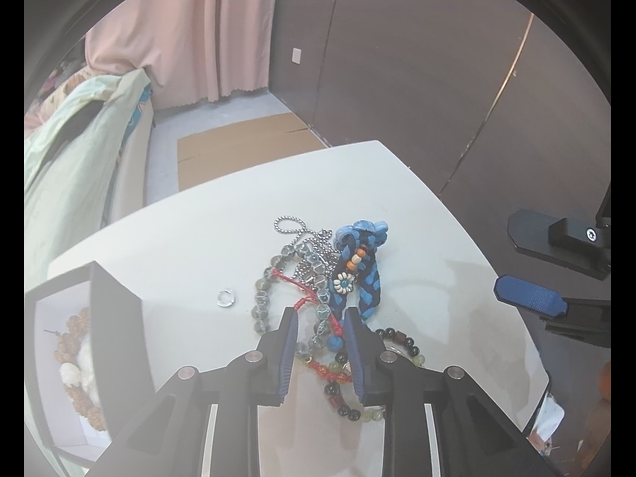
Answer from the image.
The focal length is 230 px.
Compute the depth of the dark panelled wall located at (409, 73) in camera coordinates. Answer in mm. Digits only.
448
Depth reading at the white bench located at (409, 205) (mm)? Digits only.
201
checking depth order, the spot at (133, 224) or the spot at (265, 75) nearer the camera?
spot at (133, 224)
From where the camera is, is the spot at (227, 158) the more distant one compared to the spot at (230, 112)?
No
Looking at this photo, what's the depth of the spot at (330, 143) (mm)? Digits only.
950
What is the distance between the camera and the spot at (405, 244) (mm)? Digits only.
178
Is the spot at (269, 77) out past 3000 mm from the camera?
No
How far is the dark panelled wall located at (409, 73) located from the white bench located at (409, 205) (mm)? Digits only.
554
